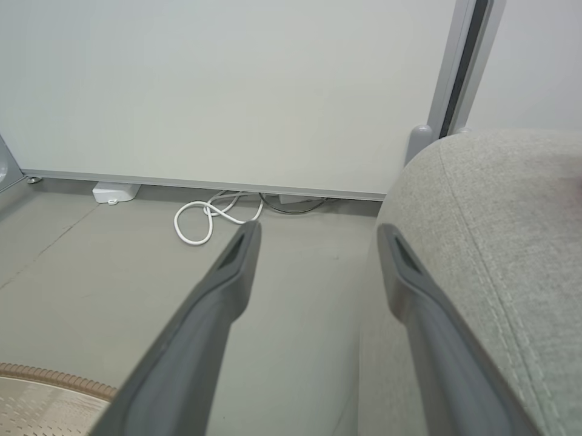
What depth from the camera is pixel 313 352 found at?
0.46 m

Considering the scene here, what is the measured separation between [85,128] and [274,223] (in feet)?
1.50

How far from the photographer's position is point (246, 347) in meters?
0.47

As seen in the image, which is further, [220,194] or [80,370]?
[220,194]

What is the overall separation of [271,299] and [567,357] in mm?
473

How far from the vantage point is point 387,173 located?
61.3 centimetres

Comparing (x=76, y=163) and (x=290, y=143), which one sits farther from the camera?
(x=76, y=163)

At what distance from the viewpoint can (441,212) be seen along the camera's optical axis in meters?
0.19

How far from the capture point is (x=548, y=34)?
409mm

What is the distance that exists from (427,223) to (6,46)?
82.5 cm

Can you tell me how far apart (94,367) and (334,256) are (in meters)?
0.43

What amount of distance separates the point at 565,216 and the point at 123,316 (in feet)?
1.97

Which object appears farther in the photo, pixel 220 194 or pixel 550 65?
pixel 220 194

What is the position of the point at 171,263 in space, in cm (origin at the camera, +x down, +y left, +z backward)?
(9.0, 23.7, -61.6)

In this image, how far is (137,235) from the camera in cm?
68.5

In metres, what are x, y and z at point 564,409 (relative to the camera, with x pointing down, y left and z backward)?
(0.063, -0.089, -0.084)

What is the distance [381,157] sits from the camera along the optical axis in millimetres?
593

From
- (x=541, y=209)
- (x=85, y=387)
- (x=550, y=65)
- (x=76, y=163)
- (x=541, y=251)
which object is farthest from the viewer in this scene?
(x=76, y=163)

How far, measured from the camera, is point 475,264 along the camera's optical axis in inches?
5.66

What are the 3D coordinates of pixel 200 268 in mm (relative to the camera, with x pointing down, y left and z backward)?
(100, 176, -602)

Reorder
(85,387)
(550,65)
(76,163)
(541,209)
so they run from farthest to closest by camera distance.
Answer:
(76,163), (550,65), (85,387), (541,209)

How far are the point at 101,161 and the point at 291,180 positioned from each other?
44.6 cm

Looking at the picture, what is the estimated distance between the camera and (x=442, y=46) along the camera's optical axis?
45.5 cm
